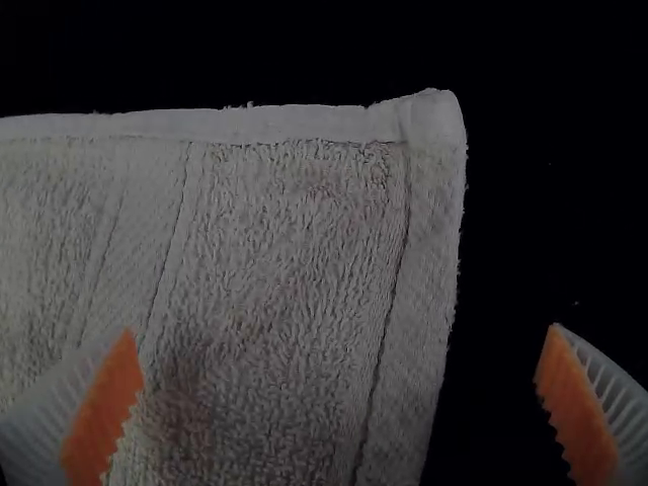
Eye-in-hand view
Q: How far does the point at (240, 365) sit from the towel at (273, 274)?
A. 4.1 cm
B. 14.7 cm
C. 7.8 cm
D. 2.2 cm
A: D.
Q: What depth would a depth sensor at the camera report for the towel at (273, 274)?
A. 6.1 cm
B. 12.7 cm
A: B.
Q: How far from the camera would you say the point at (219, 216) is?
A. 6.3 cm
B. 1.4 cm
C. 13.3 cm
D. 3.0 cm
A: C.
